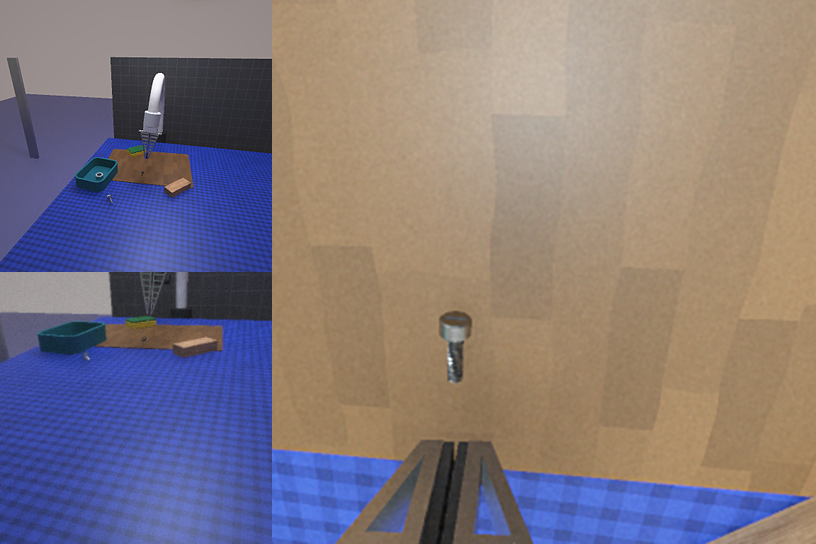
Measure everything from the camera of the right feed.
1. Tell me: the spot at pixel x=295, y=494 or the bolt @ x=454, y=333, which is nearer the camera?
For the spot at pixel x=295, y=494 versus the bolt @ x=454, y=333, closer to the camera is the bolt @ x=454, y=333.
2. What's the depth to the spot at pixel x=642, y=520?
In camera coordinates, the spot at pixel x=642, y=520 has a depth of 21.7 centimetres.
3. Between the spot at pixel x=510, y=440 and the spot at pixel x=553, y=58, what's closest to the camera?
Of the spot at pixel x=553, y=58 and the spot at pixel x=510, y=440, the one nearer the lens is the spot at pixel x=553, y=58.
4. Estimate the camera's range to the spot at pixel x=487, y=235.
The distance from the camera to the spot at pixel x=487, y=235 is 16.0 centimetres.
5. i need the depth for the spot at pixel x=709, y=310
In camera coordinates, the spot at pixel x=709, y=310 has a depth of 16.8 centimetres.
